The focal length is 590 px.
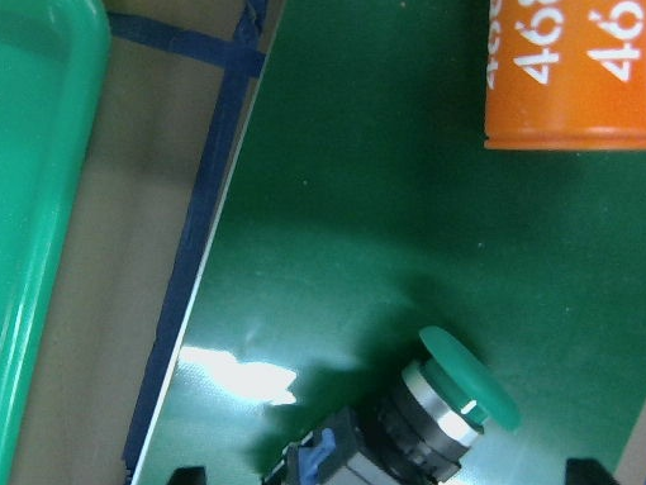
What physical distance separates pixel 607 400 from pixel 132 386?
18.3 centimetres

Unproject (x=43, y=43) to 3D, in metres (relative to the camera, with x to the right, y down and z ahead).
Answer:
(-0.105, -0.075, 0.226)

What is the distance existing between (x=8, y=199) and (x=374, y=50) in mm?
156

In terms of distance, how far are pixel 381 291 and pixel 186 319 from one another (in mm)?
60

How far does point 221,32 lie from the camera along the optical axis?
231 mm

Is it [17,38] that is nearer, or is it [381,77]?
[381,77]

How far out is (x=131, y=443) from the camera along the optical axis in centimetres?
25.2

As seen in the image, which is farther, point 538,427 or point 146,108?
point 146,108

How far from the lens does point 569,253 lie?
7.11 inches

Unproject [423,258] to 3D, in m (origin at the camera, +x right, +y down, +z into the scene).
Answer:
(0.031, 0.005, 0.179)

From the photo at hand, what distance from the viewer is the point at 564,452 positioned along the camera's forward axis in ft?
0.619

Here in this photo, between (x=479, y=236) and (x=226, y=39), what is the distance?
125 millimetres

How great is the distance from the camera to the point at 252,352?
0.180m

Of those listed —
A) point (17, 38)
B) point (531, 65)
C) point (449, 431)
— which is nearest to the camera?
point (531, 65)

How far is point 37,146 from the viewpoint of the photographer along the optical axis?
231 millimetres

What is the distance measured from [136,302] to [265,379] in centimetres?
8.7

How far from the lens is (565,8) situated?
0.135 metres

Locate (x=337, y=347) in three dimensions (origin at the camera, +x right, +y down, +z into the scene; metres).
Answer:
(0.005, 0.033, 0.182)

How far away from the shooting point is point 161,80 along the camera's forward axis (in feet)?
0.761

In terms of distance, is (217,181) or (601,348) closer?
(601,348)

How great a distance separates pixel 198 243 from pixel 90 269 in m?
0.044

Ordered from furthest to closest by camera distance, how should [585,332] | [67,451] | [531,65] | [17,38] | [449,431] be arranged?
[67,451] > [17,38] > [585,332] > [449,431] > [531,65]

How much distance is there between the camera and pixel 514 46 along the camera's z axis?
0.470 ft
